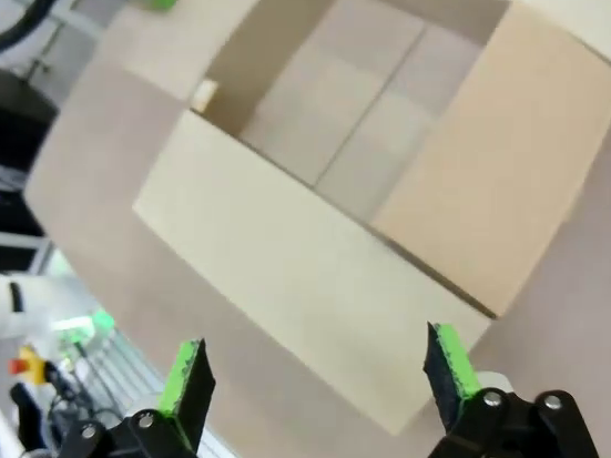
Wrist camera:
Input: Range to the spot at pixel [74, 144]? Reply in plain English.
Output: The spot at pixel [74, 144] sits 59.3cm from the camera.
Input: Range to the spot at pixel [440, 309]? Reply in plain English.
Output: The spot at pixel [440, 309] sits 29.0cm from the camera.
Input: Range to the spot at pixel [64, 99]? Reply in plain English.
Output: The spot at pixel [64, 99] sits 181.5cm from the camera.
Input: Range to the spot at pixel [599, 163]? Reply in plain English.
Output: The spot at pixel [599, 163] sits 34.6cm from the camera.
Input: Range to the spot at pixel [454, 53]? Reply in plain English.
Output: The spot at pixel [454, 53] sits 40.6cm from the camera.
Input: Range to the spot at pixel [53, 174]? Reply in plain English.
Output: The spot at pixel [53, 174] sits 60.4cm from the camera.
